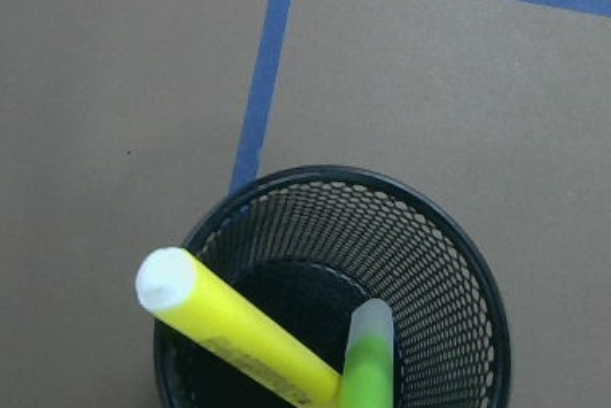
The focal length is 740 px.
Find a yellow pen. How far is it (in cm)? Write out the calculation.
Location: (182, 292)
Edges: (225, 360), (262, 311)
Size in the image = sqrt((262 - 225)**2 + (360 - 311)**2) = 61 px
Physical size ~ 1.5 cm
Depth = focal length * physical size / size in the image = 740 * 1.5 / 61 = 18.2 cm
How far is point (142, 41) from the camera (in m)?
0.328
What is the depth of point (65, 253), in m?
0.289
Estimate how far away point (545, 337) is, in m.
0.286
